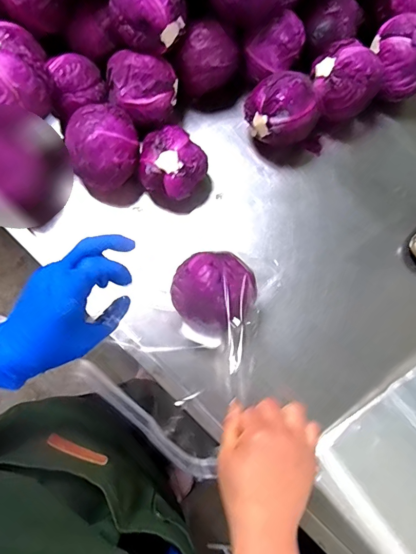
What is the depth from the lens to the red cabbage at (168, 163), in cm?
61.3
